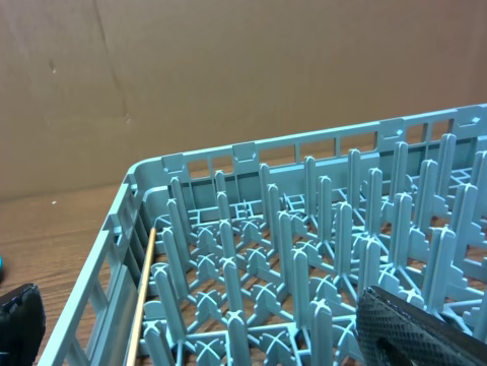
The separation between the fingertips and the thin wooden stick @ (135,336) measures 220 mm.
